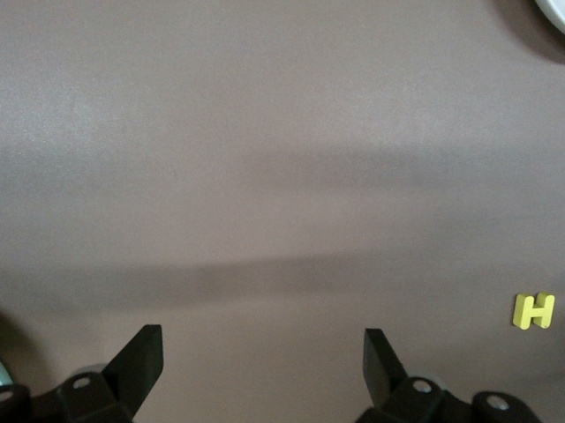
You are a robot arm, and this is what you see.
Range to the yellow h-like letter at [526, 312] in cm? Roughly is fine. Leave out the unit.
29
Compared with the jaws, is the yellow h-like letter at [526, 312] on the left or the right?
right
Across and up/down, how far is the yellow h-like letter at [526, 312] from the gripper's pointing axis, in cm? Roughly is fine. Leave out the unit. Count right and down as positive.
[22, 3]
